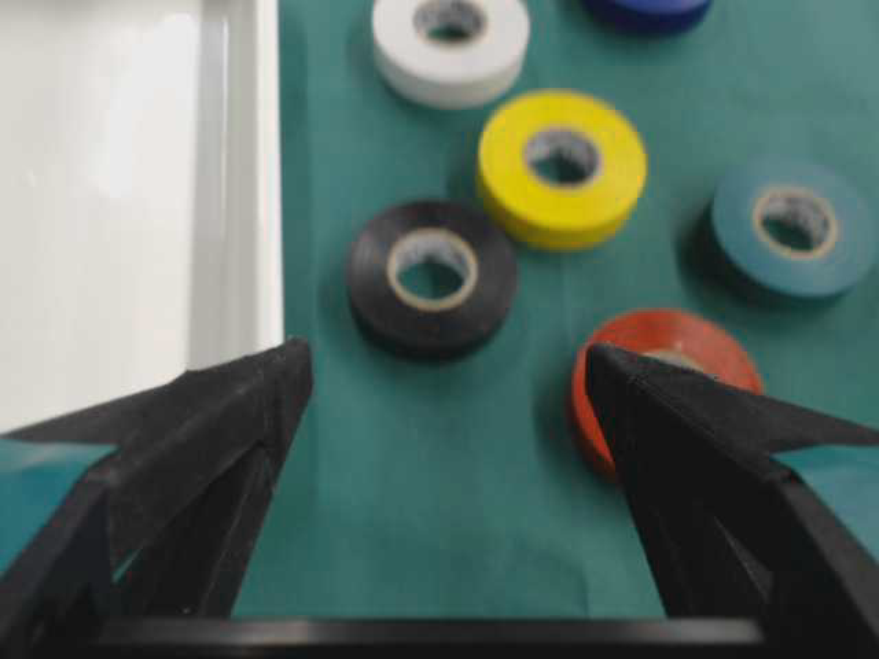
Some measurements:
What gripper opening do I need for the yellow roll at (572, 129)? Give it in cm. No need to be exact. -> approx. 7cm
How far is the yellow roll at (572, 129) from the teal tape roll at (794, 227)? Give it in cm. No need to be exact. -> approx. 11cm
